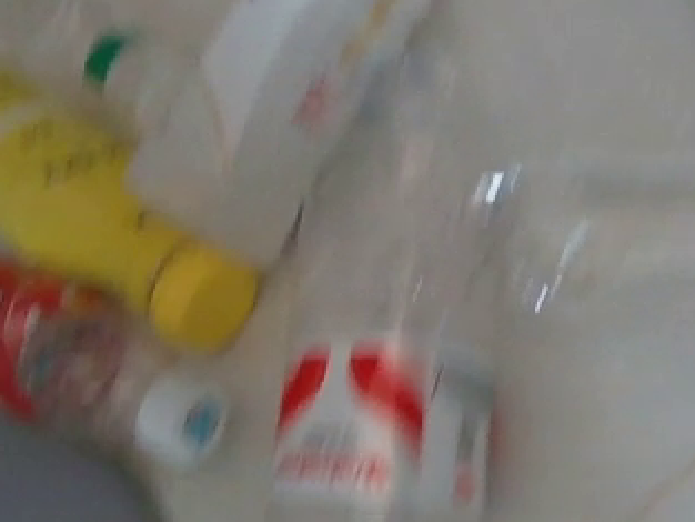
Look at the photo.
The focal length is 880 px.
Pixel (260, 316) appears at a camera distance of 14.9 inches.
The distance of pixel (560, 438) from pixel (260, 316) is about 5.7 inches.
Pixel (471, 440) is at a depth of 10.8 inches.
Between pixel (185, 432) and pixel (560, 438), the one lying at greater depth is pixel (185, 432).
